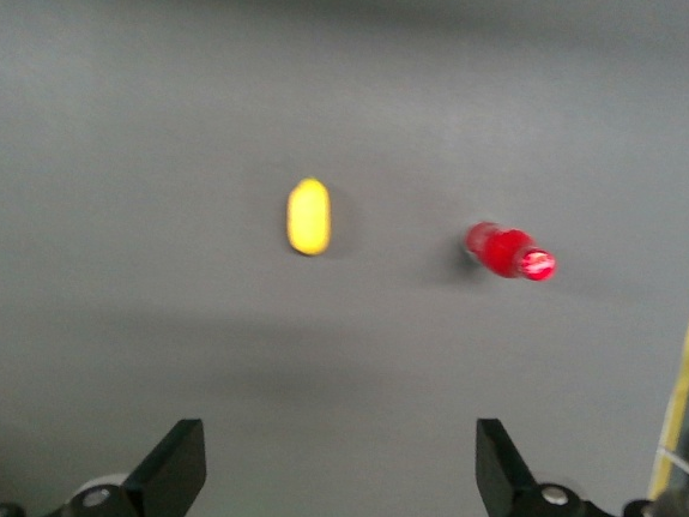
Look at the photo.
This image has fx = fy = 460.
nearest to cam (the coke bottle at (509, 251)|the worktop at (155, 125)) = coke bottle
camera range to the lemon at (308, 216) (inches) = 20.4
d(the lemon at (308, 216), the worktop at (155, 125)) (inches) = 8.5
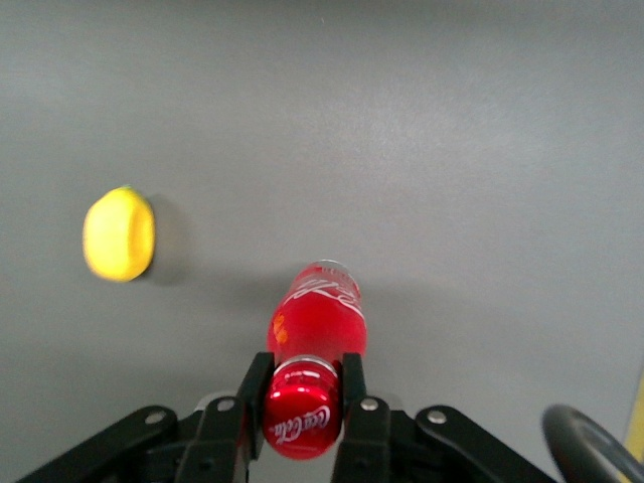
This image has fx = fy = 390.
nearest to cam (the yellow lemon at (119, 234)|the spot at (332, 399)) = spot at (332, 399)
camera range to the spot at (584, 93) (inches) = 12.9
d(the yellow lemon at (119, 234), the spot at (529, 253)) (inches) = 14.3
